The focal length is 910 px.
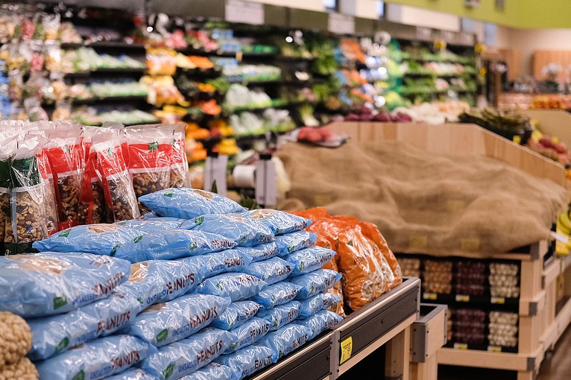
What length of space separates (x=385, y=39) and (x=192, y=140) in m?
5.19

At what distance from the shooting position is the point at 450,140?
6.06 metres

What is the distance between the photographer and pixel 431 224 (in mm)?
5276

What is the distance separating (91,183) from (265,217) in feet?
1.41

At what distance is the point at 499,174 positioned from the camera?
5.48 meters

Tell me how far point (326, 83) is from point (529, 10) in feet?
39.5

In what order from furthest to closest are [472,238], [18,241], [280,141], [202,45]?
[202,45]
[280,141]
[472,238]
[18,241]

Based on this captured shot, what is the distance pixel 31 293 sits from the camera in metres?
1.38

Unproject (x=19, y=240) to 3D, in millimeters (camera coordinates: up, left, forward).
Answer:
(-102, 541, 1841)

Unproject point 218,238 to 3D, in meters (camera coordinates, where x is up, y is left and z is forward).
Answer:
(-0.11, 0.15, 1.98)

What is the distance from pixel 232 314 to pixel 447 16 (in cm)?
1490

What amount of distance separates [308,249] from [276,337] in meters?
0.37

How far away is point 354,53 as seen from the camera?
453 inches

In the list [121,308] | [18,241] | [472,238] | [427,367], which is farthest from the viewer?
[472,238]

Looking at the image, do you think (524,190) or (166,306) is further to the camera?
(524,190)

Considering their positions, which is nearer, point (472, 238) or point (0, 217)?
point (0, 217)

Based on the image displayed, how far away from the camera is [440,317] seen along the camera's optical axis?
326 cm

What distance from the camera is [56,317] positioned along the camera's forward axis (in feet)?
4.65

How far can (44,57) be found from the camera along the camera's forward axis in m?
6.01

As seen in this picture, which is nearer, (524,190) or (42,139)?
(42,139)

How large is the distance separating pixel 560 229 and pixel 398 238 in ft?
6.67

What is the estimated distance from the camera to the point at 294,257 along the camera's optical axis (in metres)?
2.25

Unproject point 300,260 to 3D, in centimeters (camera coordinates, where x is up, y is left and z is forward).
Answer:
(-17, -4, 224)
